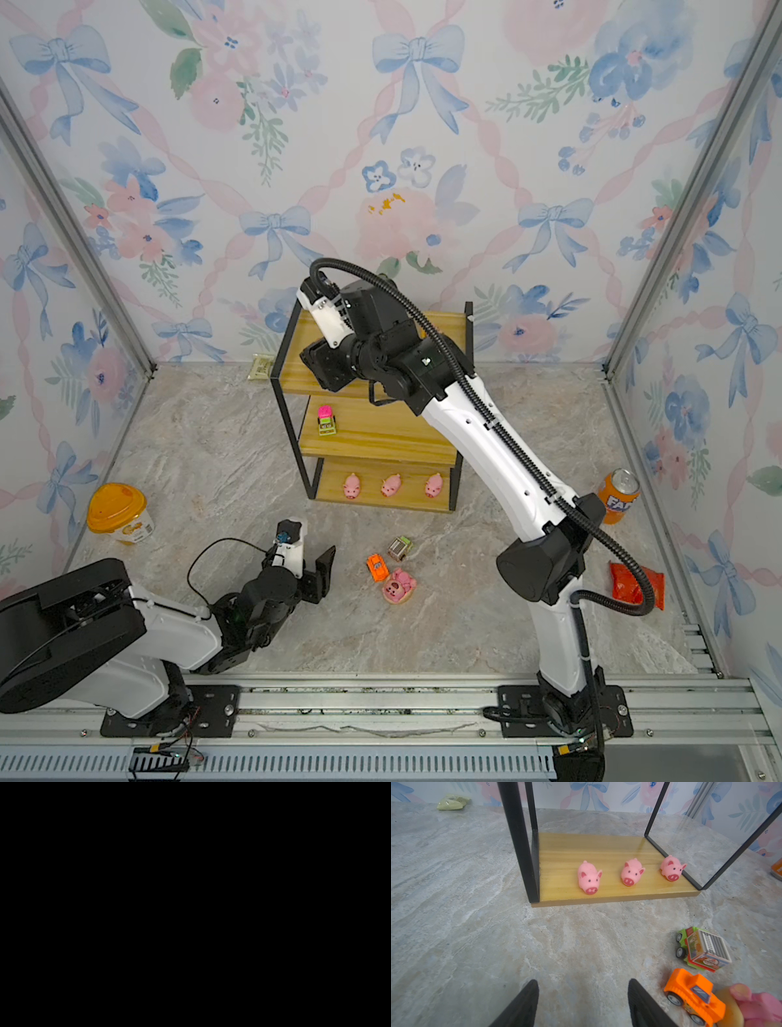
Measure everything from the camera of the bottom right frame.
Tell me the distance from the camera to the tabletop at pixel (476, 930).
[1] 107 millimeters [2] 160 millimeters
[2]
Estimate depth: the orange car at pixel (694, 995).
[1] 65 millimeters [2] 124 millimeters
[2]
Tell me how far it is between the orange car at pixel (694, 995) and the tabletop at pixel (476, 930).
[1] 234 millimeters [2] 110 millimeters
[1]
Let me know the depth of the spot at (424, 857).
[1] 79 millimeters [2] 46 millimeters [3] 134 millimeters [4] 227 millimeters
[4]
